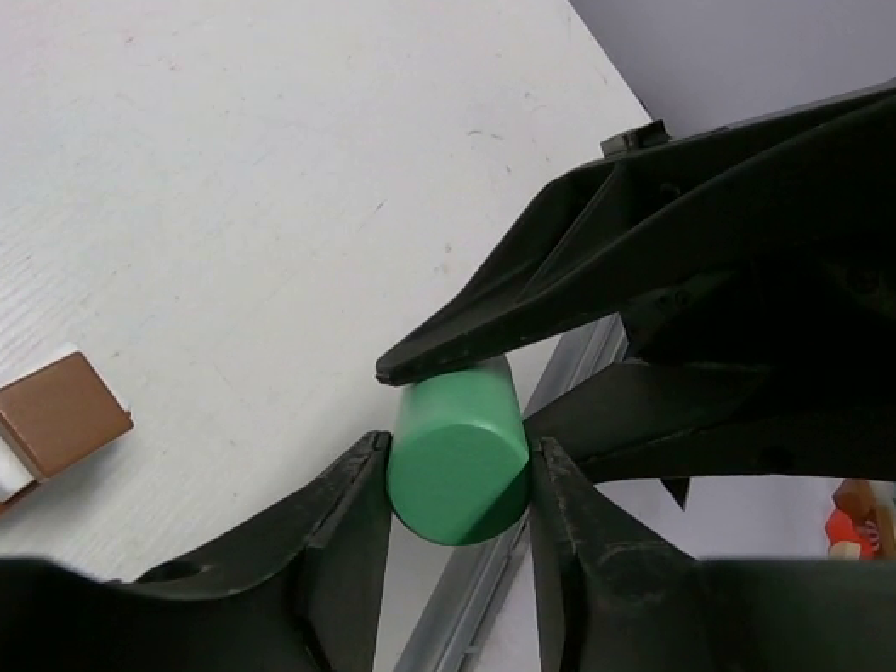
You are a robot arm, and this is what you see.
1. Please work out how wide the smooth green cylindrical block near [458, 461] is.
2.8 centimetres
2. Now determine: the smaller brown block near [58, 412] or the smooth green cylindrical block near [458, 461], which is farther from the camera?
The smaller brown block
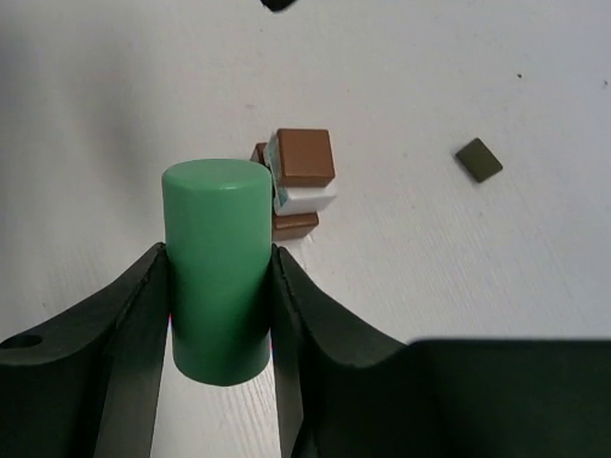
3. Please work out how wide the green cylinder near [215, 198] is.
2.6 centimetres
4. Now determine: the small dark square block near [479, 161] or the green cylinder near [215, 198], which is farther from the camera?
The small dark square block
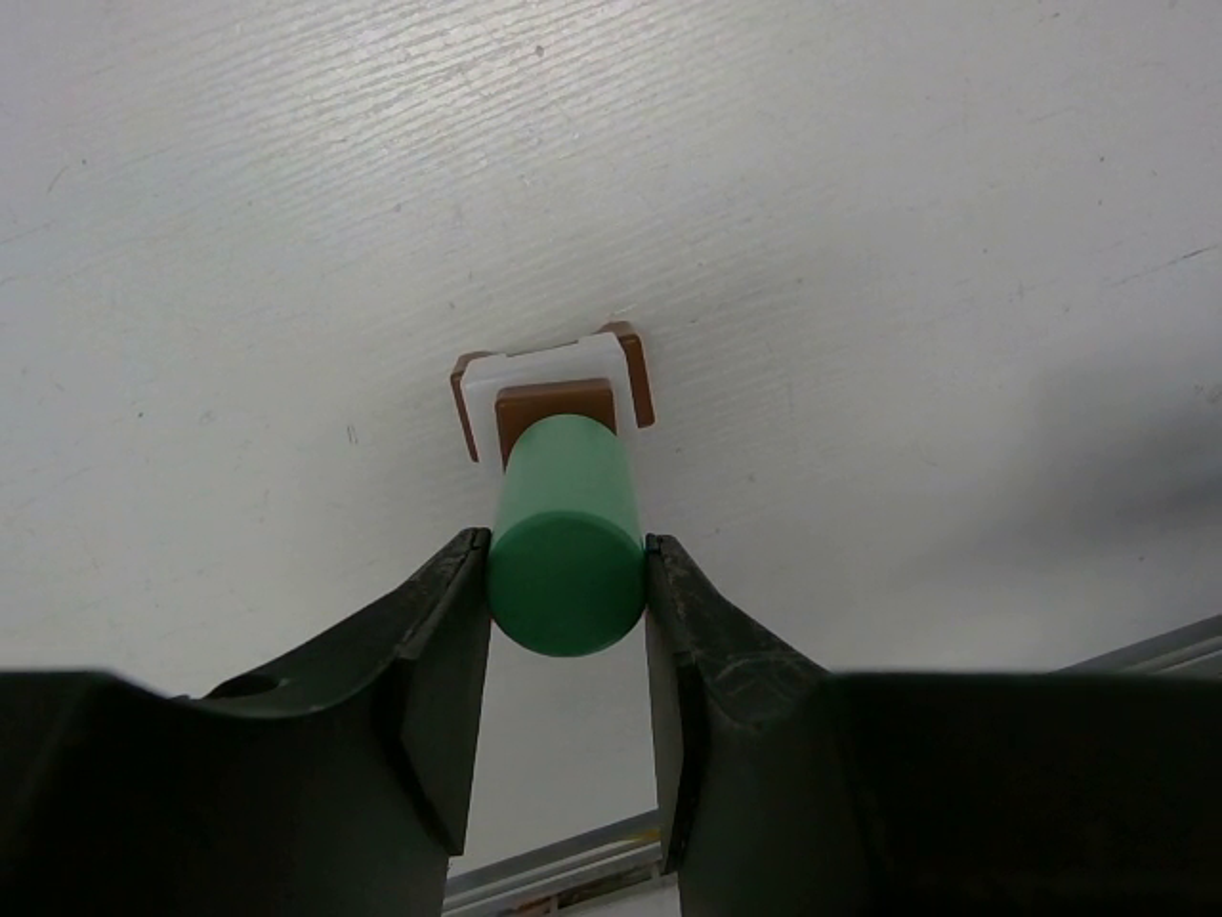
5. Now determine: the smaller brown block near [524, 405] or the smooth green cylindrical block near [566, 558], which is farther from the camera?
The smaller brown block
